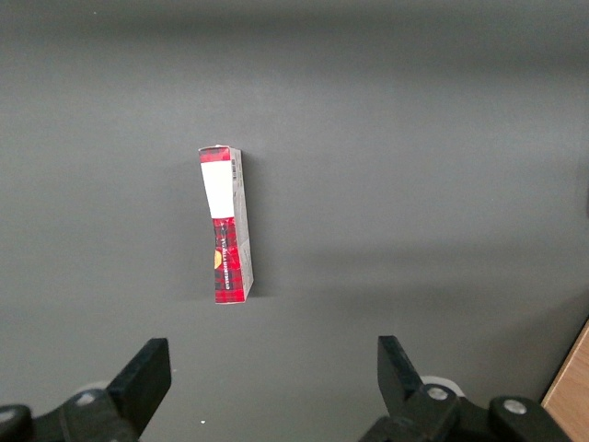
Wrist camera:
Could you estimate how far the spot at pixel 203,263 is from the camera? I need it in centimeters. Leave out the unit.
55.0
dist the spot at pixel 71,333 to the spot at pixel 218,411? I need it in centimeters. Leave out the unit.
27.1
What depth would a depth sensor at the camera report for the spot at pixel 107,347? I need it in centimeters. Leave out the unit.
57.6
What is the depth value of the spot at pixel 205,340? I need it in centimeters. Leave out the unit.
57.2
Work out how far the spot at pixel 71,140 is from the camera's viewpoint. I need it in centimeters. Leave out the unit.
51.1
depth from camera for the spot at pixel 218,411
I need it in centimeters. Leave out the unit.
60.1
From the camera, how far is the spot at pixel 407,220? I need it in centimeters. Leave out the unit.
53.3
